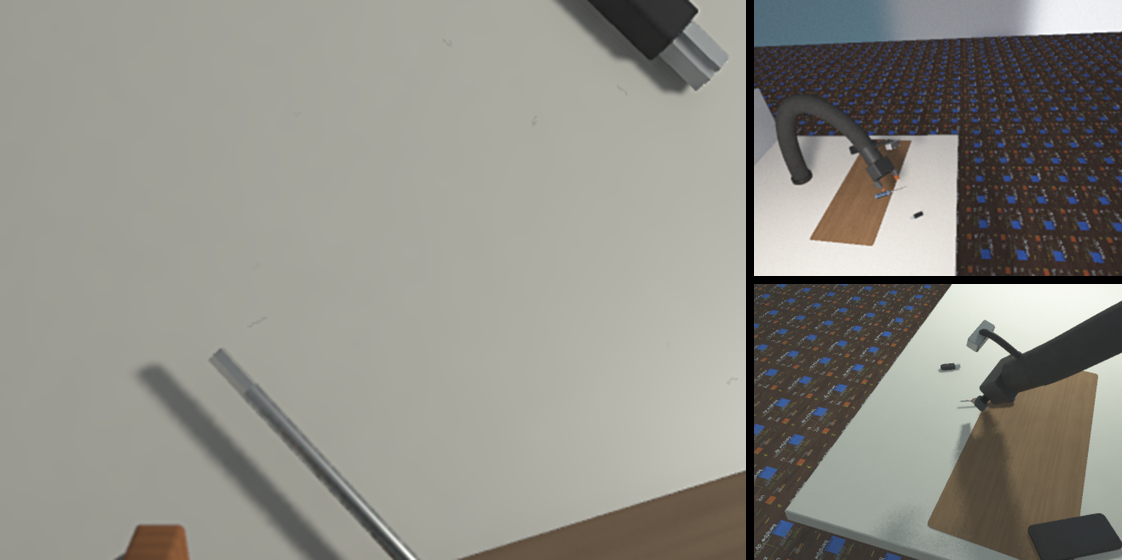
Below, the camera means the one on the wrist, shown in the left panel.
How far is the surface at [0, 207] from the plug near [642, 4] in centimeters?
roughly 17.1 centimeters
How far does the camera sit from the plug near [642, 4] in centimeters?
roughly 24.7 centimeters
Camera-to-surface at [17, 273] range in centimeters?
roughly 19.2 centimeters
Distance of the surface at [551, 75] from the lens in centimeters?
roughly 24.7 centimeters
What is the true 3D distance from the surface at [234, 445] to the surface at [17, 273] in centimeters?
roughly 5.8 centimeters
Could you estimate how far the surface at [0, 207] is from the camera in centimeters?
roughly 19.5 centimeters
Camera-to-surface at [609, 52] range in centimeters?
roughly 25.5 centimeters
